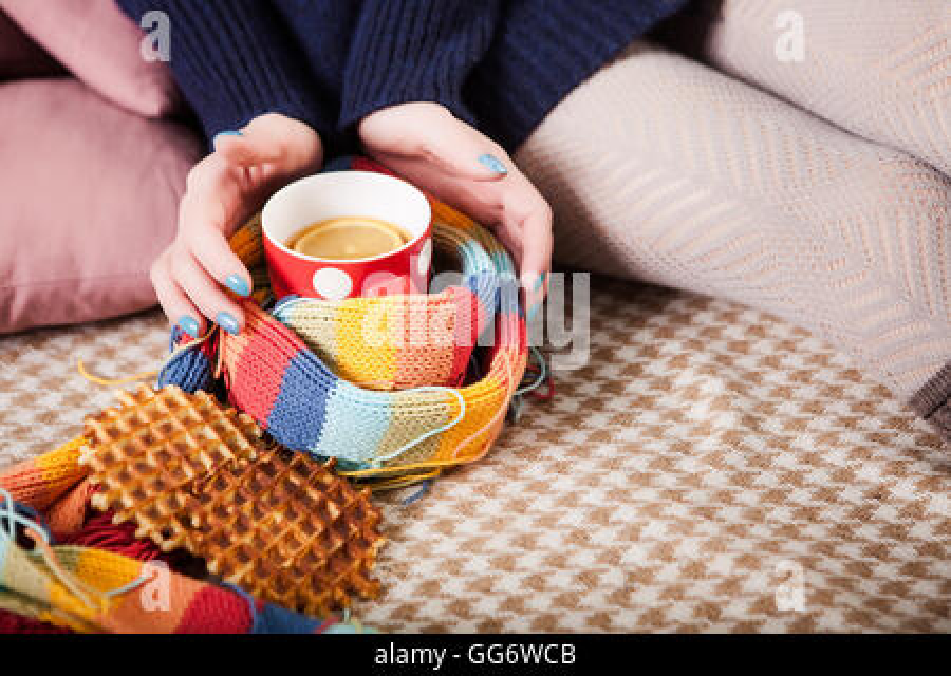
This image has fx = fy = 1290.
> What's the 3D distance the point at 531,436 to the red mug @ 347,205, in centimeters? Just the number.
16.9
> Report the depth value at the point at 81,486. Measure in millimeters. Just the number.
661
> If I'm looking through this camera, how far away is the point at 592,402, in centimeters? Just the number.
76.8
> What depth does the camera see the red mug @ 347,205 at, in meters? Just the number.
0.727
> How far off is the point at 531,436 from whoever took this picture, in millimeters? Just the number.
743
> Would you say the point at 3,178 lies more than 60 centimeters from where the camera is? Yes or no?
Yes
